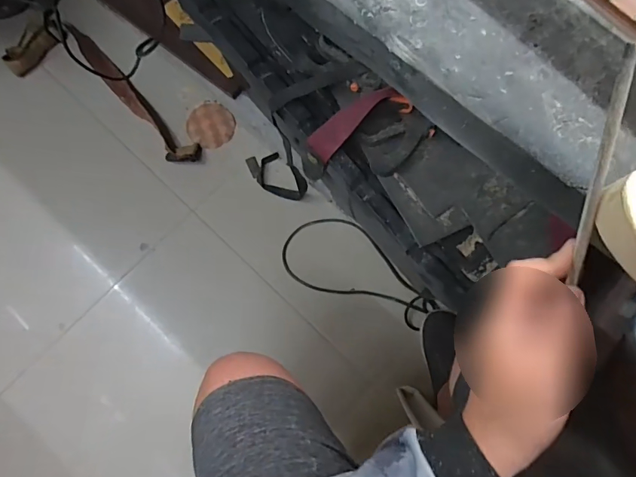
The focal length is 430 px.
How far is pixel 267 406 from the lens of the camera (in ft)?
1.673

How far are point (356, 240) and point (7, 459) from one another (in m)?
0.975

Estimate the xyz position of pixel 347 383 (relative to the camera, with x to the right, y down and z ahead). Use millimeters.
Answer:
(69, 340, 1019)

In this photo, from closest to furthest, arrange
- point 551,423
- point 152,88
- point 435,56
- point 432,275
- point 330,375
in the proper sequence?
point 551,423, point 435,56, point 432,275, point 330,375, point 152,88

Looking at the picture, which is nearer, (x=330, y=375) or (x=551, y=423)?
(x=551, y=423)

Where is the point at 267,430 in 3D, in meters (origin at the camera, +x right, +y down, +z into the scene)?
(-0.055, 0.214, 0.489)

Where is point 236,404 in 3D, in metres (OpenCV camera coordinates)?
(-0.094, 0.193, 0.512)

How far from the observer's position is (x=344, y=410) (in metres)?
1.006

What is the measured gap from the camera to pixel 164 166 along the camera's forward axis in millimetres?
1126

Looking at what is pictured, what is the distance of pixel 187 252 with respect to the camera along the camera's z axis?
44.72 inches

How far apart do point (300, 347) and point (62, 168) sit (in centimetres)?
91.9

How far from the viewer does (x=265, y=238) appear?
1.089m

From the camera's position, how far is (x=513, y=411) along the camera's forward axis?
11.71 inches

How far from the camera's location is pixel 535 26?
32.6cm

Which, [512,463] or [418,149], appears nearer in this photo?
[512,463]

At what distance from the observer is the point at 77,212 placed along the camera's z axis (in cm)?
138.8

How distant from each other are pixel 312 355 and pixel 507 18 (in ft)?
2.839

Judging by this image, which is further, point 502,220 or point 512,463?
point 502,220

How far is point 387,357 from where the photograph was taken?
1.011 metres

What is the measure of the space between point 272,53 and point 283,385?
21.53 inches

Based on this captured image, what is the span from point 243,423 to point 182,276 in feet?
2.385

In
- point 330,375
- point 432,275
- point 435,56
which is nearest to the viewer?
point 435,56

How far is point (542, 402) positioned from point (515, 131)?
193mm
